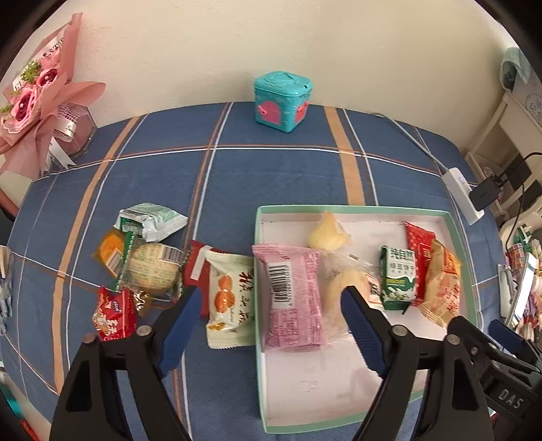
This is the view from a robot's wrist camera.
distance from camera to the point at [159, 253] (centimetres)? Number only.
18.2

is the point at [176, 195] further away than 30 centimeters from cam
No

If I drew a straight line from the point at [323, 58] to the point at [360, 181], how long would it be (centimetres)? Number only.
25.6

what depth is the point at [177, 213] at
Measure in centimetres. Number only.
22.5

Quick one: depth of the point at [360, 181] (centimetres)? Number only.
27.5

the point at [220, 381] further than 10 centimeters from cam
Yes

